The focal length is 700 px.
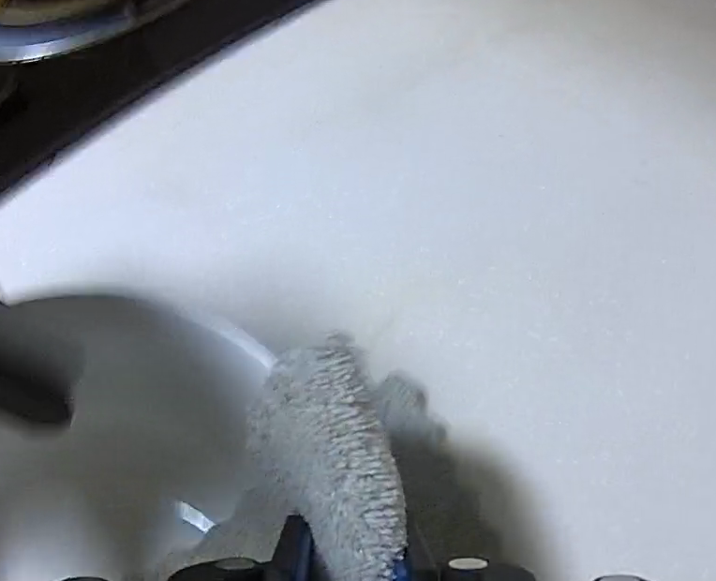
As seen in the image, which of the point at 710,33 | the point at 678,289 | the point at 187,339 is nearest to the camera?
the point at 187,339

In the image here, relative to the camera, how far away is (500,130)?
332 millimetres

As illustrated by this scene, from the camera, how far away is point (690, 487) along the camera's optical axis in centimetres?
22.4

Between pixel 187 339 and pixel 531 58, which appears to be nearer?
pixel 187 339

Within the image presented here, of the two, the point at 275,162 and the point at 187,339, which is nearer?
the point at 187,339

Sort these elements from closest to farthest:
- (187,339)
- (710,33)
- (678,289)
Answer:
(187,339) → (678,289) → (710,33)

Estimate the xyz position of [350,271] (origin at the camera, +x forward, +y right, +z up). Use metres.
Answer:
(0.286, -0.003, 0.008)

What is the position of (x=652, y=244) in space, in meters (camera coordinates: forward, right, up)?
(0.288, 0.129, 0.024)

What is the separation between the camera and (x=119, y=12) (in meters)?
0.399

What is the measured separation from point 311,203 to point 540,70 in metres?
0.153

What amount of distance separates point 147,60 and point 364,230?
184mm

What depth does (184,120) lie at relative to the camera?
13.74 inches

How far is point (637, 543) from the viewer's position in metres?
0.214

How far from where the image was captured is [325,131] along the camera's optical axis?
0.337 meters

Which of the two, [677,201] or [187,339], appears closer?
[187,339]

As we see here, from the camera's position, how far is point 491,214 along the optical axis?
30.1cm

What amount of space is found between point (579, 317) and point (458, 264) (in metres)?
0.054

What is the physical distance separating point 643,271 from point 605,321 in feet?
0.112

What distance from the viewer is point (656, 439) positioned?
236mm

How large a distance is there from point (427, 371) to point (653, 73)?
0.234 meters

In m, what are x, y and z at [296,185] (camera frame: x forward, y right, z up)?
(0.317, -0.028, 0.049)

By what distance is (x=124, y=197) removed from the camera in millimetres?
320

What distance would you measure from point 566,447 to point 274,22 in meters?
0.296
